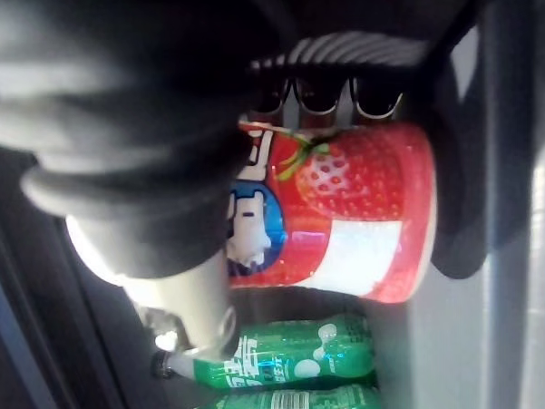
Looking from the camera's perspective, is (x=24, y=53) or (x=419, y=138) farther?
(x=419, y=138)

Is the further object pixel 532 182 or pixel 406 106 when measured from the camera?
pixel 406 106

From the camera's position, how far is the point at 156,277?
6.9 centimetres

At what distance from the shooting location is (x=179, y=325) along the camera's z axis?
79mm

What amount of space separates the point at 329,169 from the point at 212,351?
0.069 meters

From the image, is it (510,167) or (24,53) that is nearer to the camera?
(24,53)

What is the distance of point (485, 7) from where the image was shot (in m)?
0.074

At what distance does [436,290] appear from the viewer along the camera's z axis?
13.5 centimetres

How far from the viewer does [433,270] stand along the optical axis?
0.132 m

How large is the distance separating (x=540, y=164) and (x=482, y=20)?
4.2 centimetres

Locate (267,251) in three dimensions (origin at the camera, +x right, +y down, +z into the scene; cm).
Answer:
(-0.1, 1.5, 8.8)

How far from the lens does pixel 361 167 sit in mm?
86

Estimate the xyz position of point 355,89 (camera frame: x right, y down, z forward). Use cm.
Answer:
(3.4, -4.7, 11.3)

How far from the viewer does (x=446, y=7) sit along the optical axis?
69 millimetres

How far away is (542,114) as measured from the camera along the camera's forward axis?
67 mm

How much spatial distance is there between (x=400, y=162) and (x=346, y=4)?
45 mm

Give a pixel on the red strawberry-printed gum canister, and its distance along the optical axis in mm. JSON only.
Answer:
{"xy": [353, 208], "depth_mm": 86}

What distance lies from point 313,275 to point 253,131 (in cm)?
5.2
